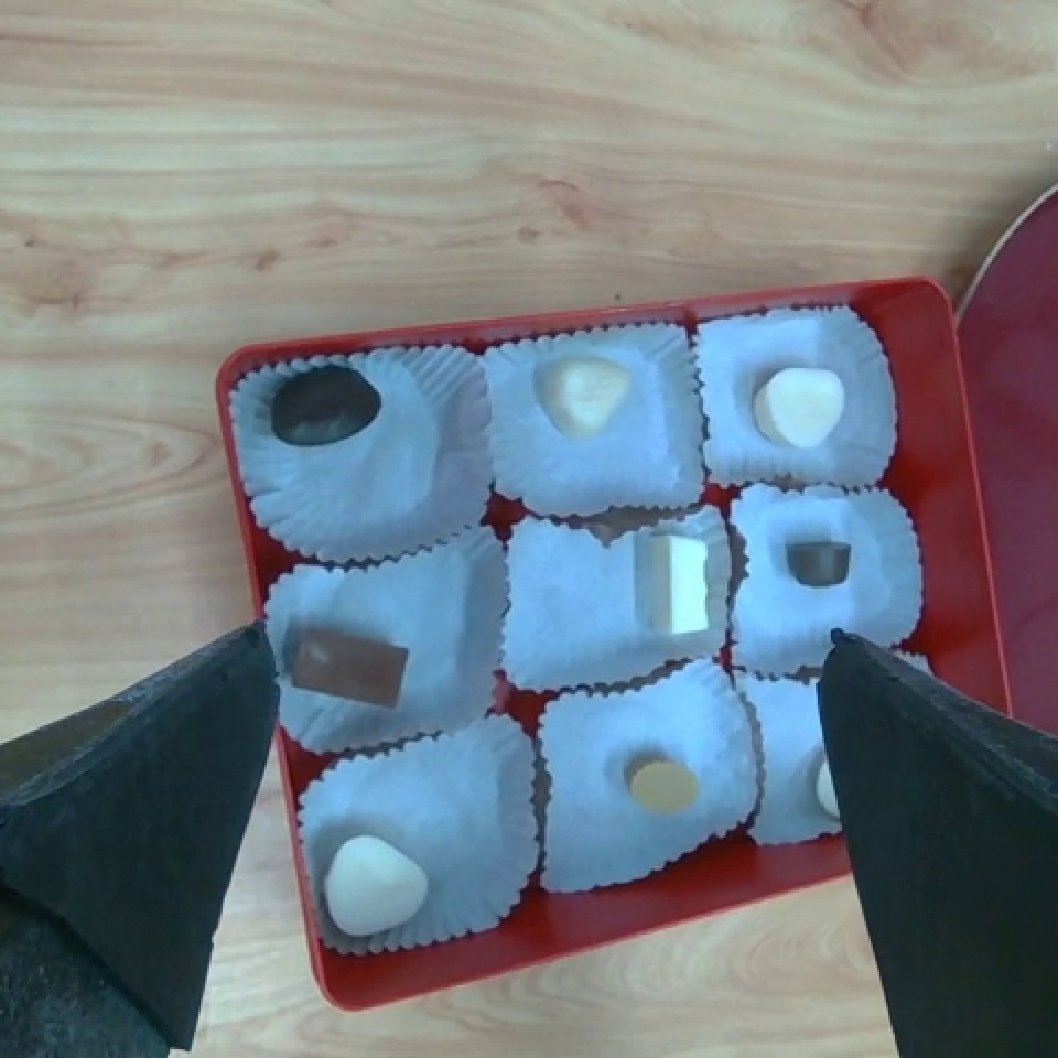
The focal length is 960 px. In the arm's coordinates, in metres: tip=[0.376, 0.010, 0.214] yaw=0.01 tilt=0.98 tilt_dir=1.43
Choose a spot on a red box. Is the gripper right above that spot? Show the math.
Red box: at (735, 871)
Spot straight below the gripper: (429, 623)
Offset right in the image ≈ 0.109 m
Offset up in the image ≈ -0.088 m
Image right, in the arm's axes = (cos(yaw), sin(yaw)) = (cos(0.01), sin(0.01)) = (1.000, 0.010)
Image up, in the arm's axes = (-sin(yaw), cos(yaw)) = (-0.010, 1.000)
Move = offset right × image right + offset up × image up = 0.109 × (1.000, 0.010) + (-0.088) × (-0.010, 1.000) = (0.110, -0.087) m
Target = tip + move = (0.376, 0.010) + (0.110, -0.087) = (0.486, -0.077) m
Length of the move = √(0.110² + (-0.087)²) = 0.140 m
Lined up (within 0.02 m)? 0.140 ≥ 0.02, so no
